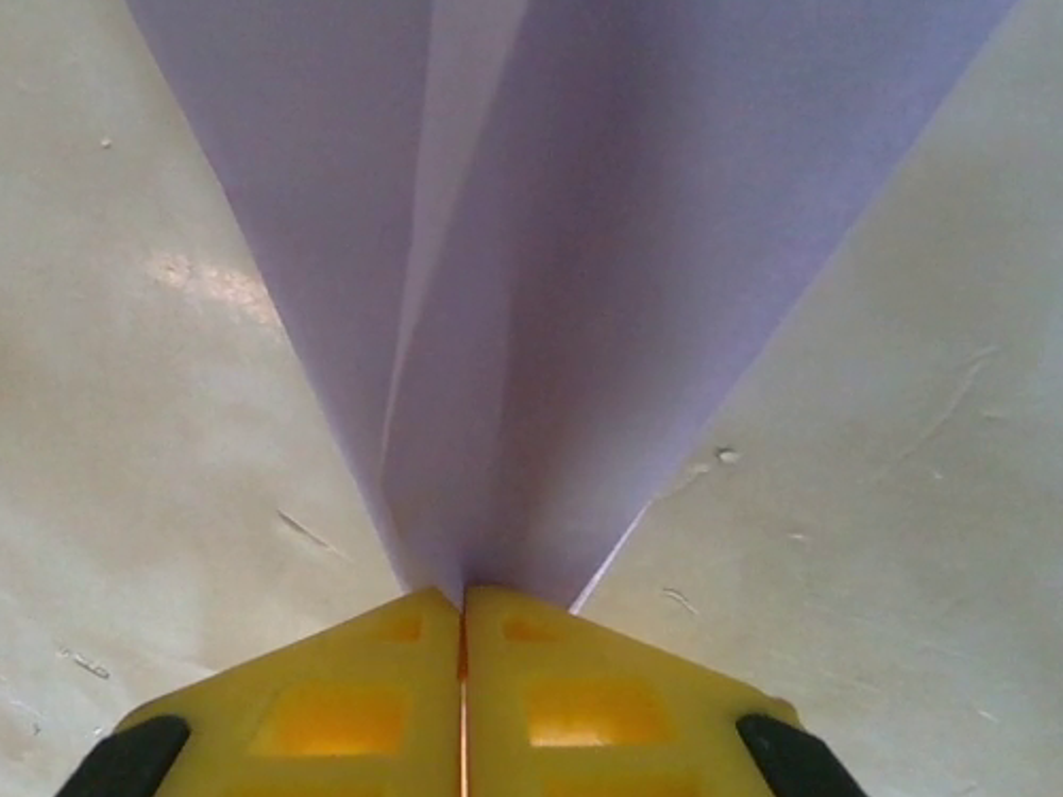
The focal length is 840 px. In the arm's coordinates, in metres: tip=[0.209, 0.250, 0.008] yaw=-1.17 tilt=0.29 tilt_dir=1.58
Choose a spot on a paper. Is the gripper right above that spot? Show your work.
Paper: pixel (547, 79)
Spot straight below the gripper: (466, 624)
Gap right in the image ~ 0.007 m
Gap up in the image ~ 0.059 m
Image right, in the arm's axes = (cos(yaw), sin(yaw)) = (cos(-1.17), sin(-1.17)) = (0.390, -0.921)
Image up, in the arm's axes = (-sin(yaw), cos(yaw)) = (0.921, 0.390)
Move = gap right * image right + gap up * image up = 0.007 * (0.390, -0.921) + 0.059 * (0.921, 0.390) = (0.057, 0.017) m
Goal = tip + move = (0.209, 0.250) + (0.057, 0.017) = (0.266, 0.267) m
Distance to move = sqrt(0.057**2 + 0.017**2) = 0.059 m
Lined up (within 0.02 m)? 0.059 >= 0.02, so no
